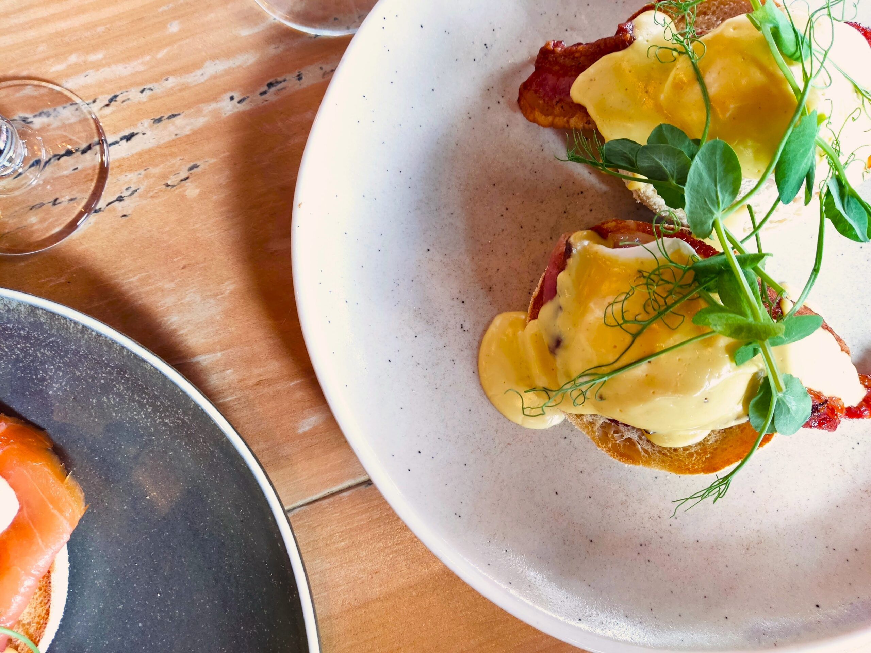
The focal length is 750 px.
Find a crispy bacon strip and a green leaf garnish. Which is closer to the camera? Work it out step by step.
Crispy bacon strip: at (560, 79), depth ~ 29.1 cm
Green leaf garnish: at (711, 185), depth ~ 23.9 cm
Comparison: 23.9 < 29.1
Closer to the camera: green leaf garnish
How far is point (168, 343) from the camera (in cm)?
30.0
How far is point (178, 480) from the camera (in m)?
0.29
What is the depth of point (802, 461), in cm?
30.9
